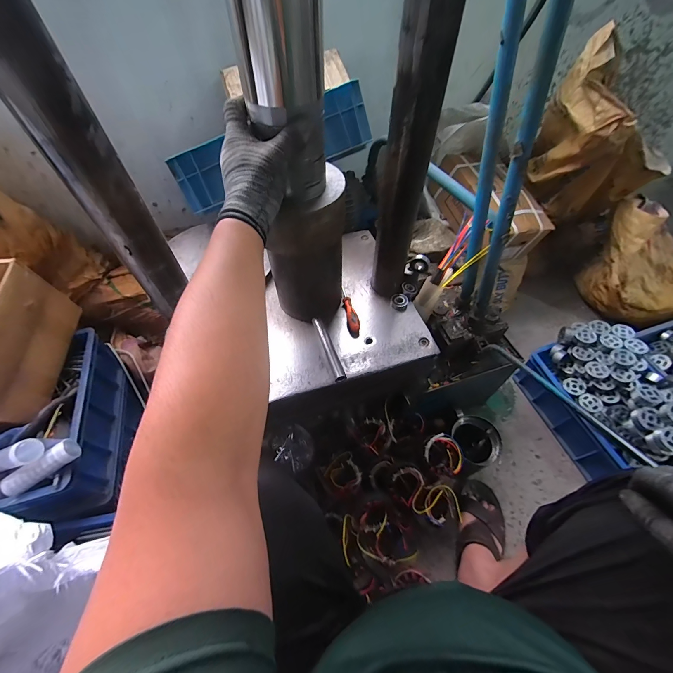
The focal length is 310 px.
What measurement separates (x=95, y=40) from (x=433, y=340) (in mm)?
951

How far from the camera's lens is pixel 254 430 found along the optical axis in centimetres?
24.9

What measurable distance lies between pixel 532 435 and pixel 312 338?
0.78 meters

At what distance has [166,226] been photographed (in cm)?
101.0

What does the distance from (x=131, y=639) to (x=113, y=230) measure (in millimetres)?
408

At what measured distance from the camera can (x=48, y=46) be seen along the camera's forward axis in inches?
10.75

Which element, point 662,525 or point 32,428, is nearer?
point 662,525

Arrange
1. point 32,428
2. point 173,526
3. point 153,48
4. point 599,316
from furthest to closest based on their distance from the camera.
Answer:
point 599,316 > point 153,48 > point 32,428 > point 173,526

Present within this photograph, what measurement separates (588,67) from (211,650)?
1.22 meters

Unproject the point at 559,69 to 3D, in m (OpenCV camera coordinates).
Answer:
(0.745, -0.892, 1.050)

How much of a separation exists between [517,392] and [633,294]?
0.51 meters

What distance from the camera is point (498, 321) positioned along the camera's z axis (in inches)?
29.00

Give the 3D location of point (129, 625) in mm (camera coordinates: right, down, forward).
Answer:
(-98, 137, 149)

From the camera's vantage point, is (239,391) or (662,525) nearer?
(239,391)

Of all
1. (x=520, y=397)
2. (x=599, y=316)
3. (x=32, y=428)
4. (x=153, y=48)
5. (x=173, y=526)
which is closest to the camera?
(x=173, y=526)

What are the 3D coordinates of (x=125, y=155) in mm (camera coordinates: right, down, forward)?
(-560, -480, 833)

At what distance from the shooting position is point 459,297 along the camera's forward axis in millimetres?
742

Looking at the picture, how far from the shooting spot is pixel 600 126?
79.3 centimetres

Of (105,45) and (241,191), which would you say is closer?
(241,191)

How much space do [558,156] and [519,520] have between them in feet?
3.48

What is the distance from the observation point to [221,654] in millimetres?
148

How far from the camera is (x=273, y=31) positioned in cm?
29.8

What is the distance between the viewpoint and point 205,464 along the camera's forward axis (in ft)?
0.63
